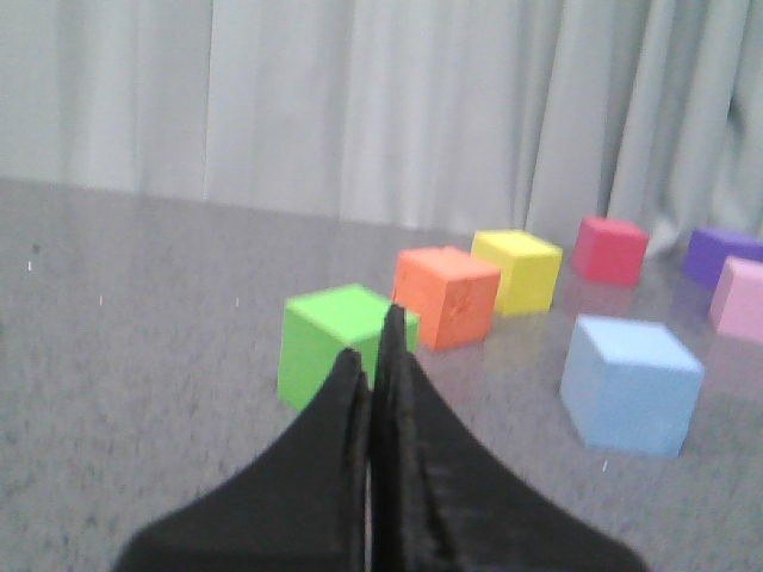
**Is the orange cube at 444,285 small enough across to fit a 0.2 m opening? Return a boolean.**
true

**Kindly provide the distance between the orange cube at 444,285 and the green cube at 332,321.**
Approximately 0.130 m.

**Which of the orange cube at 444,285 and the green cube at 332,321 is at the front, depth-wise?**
The green cube, it seems.

